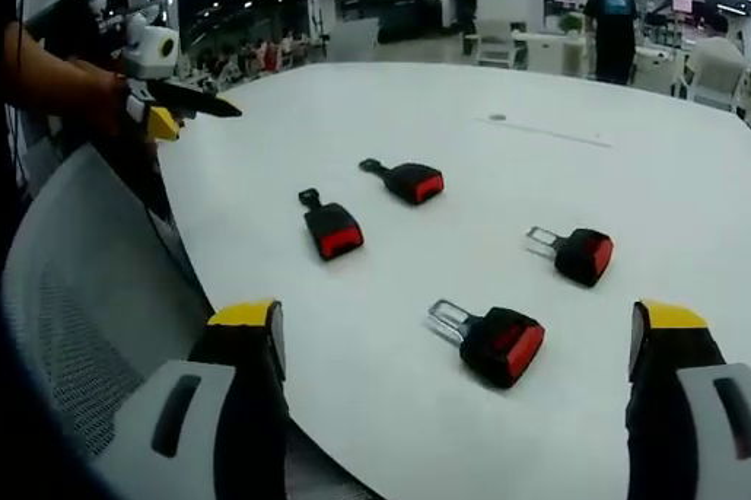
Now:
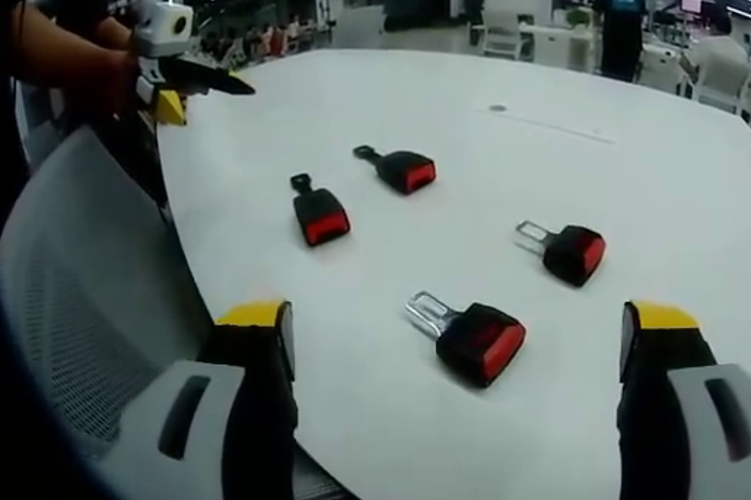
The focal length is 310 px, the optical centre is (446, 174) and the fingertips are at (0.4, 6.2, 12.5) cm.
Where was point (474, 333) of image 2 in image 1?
[496, 335]
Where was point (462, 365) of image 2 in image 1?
[487, 366]
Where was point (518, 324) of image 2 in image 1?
[537, 325]
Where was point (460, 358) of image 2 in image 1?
[484, 360]
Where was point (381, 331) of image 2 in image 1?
[402, 339]
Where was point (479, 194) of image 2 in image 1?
[486, 203]
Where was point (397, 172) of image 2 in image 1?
[405, 184]
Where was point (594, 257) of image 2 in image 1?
[603, 258]
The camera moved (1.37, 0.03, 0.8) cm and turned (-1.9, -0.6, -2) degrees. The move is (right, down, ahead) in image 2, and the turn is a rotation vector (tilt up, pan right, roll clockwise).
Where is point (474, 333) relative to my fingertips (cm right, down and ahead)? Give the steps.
Same point in image 1: (496, 335)
Lens distortion: too large to triangulate
Depth ≈ 18.5 cm
Right of the camera ≈ 1.9 cm
Down from the camera ≈ 10.5 cm
From the fingertips = (right, down, depth) - fingertips = (1.9, 10.5, 18.5) - (0.4, 6.2, 12.5) = (1.5, 4.3, 6.0) cm
Between the fingers? no
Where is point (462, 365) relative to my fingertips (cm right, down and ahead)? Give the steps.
Same point in image 1: (487, 366)
Lens distortion: too large to triangulate
Depth ≈ 17.3 cm
Right of the camera ≈ 1.1 cm
Down from the camera ≈ 12.4 cm
From the fingertips = (right, down, depth) - fingertips = (1.1, 12.4, 17.3) - (0.4, 6.2, 12.5) = (0.7, 6.2, 4.8) cm
Between the fingers? no
